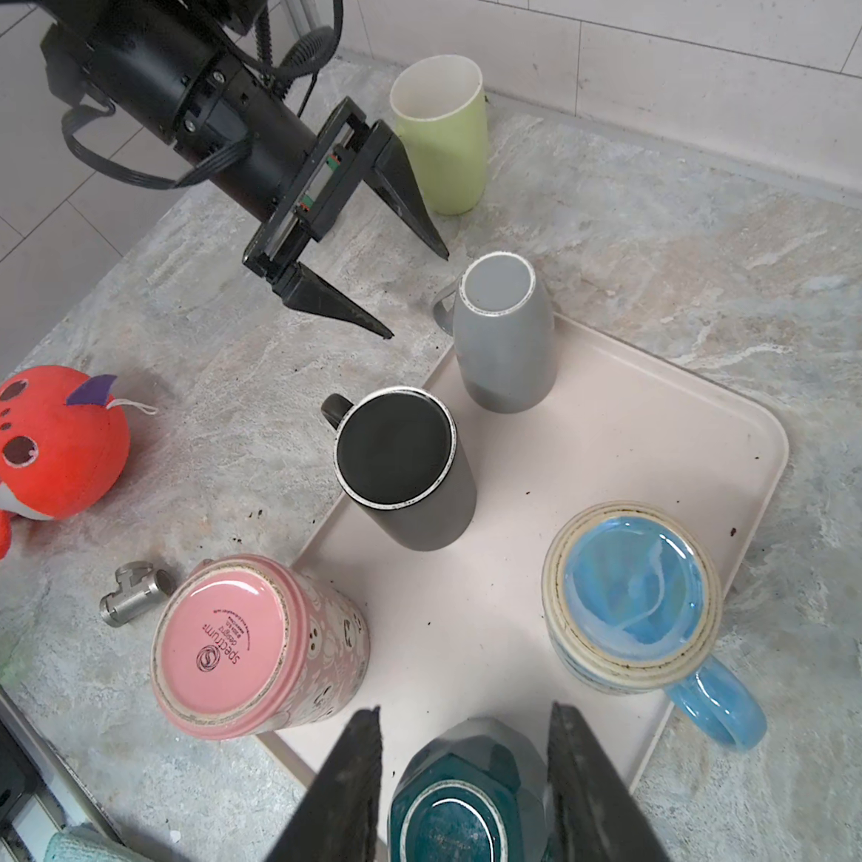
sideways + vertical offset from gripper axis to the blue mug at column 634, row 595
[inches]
right 3.3 in, down 2.9 in
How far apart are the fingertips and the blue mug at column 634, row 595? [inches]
6.4 in
